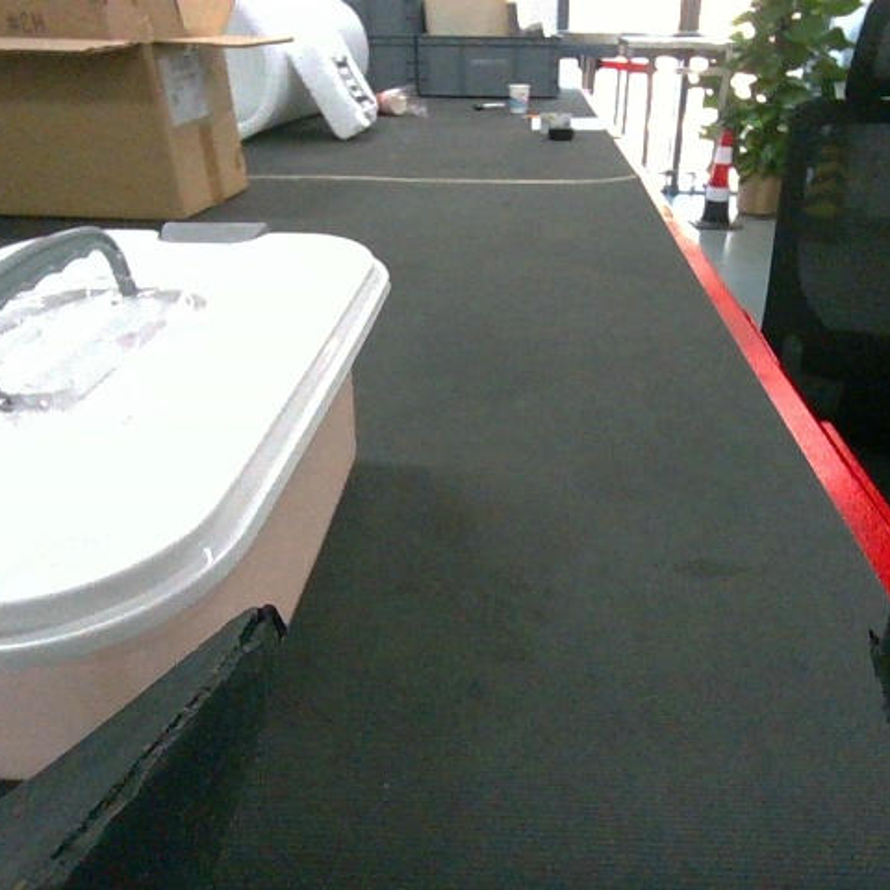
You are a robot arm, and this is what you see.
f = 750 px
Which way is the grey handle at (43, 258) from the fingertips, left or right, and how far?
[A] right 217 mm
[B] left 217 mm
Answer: B
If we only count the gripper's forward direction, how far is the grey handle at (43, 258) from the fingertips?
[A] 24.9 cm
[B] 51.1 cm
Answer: A
